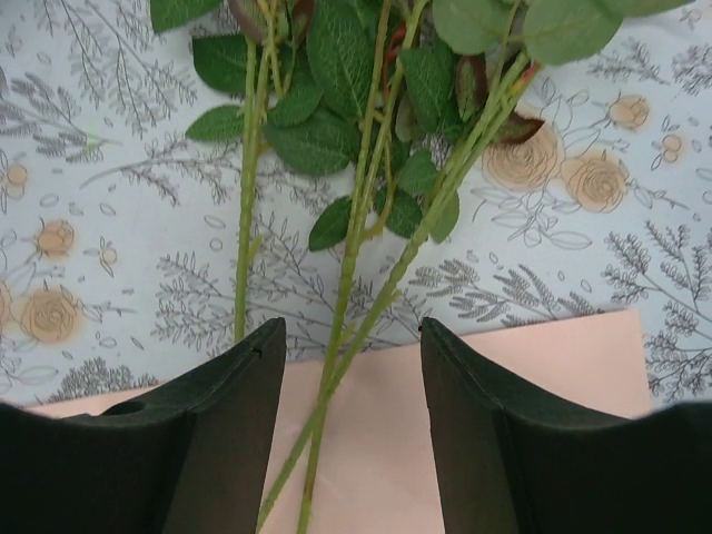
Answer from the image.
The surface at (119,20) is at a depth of 221 mm.
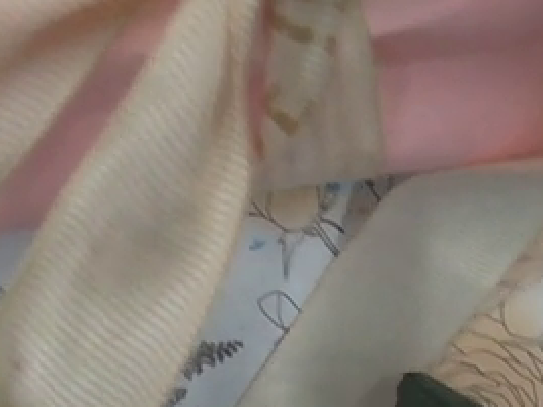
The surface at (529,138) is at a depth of 105 mm.
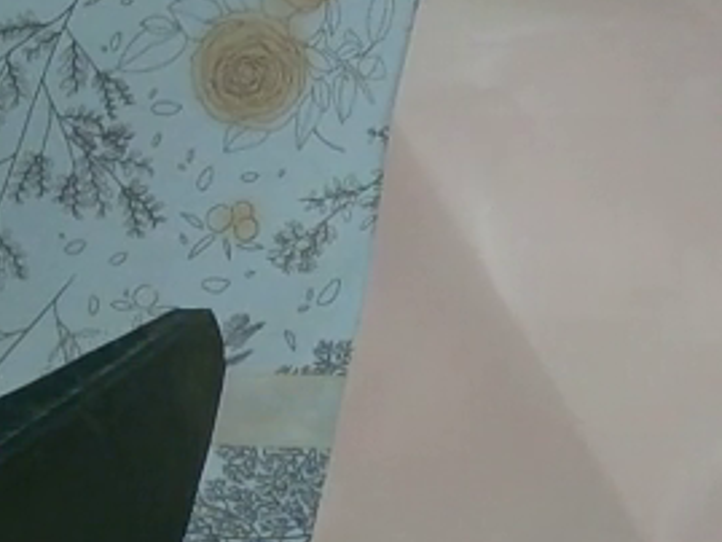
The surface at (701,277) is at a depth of 352 mm.
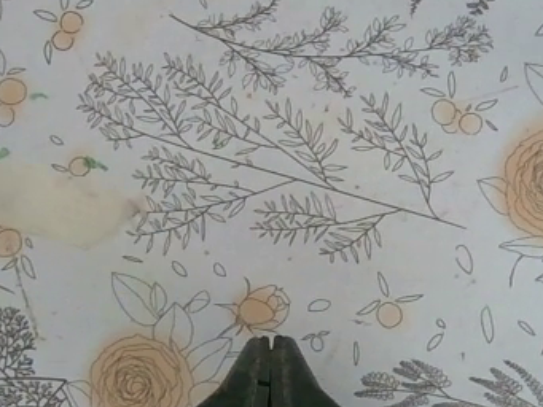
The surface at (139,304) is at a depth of 236 mm.
